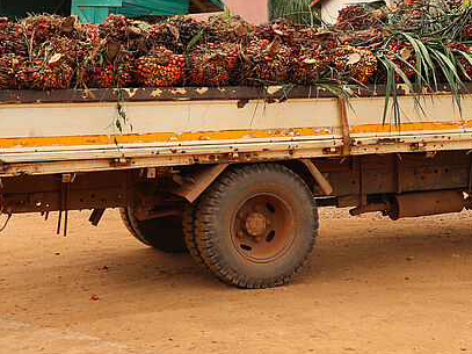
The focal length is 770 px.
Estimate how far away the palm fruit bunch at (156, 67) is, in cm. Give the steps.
Edges: (133, 66), (185, 66)
Actual size: about 34.7 cm
Apparent size = 185 - 133 = 52 px
Depth = focal length * actual size / apparent size = 770 * 34.7 / 52 = 513.8 cm
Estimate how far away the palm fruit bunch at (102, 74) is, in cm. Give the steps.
Edges: (80, 75), (130, 75)
Actual size: about 32.8 cm
Apparent size = 130 - 80 = 50 px
Depth = focal length * actual size / apparent size = 770 * 32.8 / 50 = 505.1 cm
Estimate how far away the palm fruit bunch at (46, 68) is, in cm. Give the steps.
Edges: (18, 71), (75, 67)
Actual size: about 35.7 cm
Apparent size = sqrt((75 - 18)^2 + (71 - 67)^2) = 57 px
Depth = focal length * actual size / apparent size = 770 * 35.7 / 57 = 482.3 cm
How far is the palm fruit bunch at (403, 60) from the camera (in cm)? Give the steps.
Edges: (393, 39), (412, 81)
Actual size: about 35.5 cm
Apparent size = sqrt((412 - 393)^2 + (81 - 39)^2) = 46 px
Depth = focal length * actual size / apparent size = 770 * 35.5 / 46 = 594.2 cm
